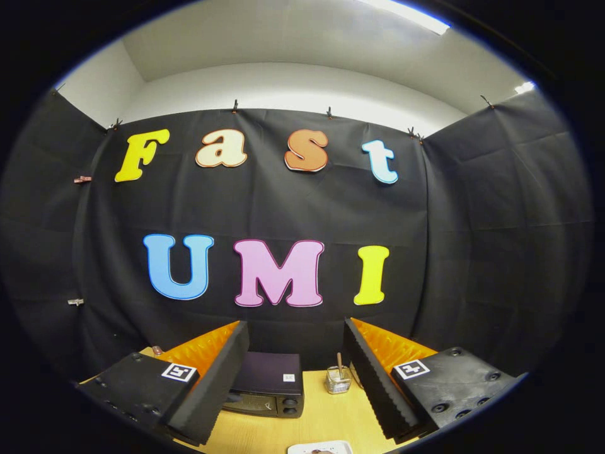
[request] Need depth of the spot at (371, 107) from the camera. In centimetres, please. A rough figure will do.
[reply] 120
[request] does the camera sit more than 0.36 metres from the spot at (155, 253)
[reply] Yep
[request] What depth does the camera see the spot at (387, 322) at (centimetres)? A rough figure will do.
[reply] 83
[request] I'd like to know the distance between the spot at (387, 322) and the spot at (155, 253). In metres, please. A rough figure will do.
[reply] 1.11
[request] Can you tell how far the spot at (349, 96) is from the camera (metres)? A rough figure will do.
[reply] 1.19
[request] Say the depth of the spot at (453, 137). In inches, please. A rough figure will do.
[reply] 38
